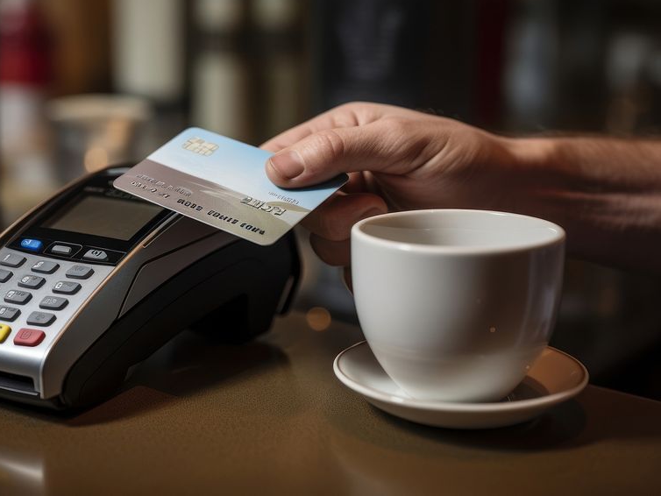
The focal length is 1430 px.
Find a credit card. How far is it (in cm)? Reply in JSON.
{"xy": [222, 187], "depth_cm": 63.3}
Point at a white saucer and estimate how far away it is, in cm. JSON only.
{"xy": [464, 415], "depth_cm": 55.7}
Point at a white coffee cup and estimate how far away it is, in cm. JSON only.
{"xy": [456, 297], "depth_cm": 55.0}
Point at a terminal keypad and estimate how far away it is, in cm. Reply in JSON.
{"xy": [22, 301], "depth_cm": 60.9}
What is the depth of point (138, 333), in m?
0.61
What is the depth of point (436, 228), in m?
0.61
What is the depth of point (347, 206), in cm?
66.9
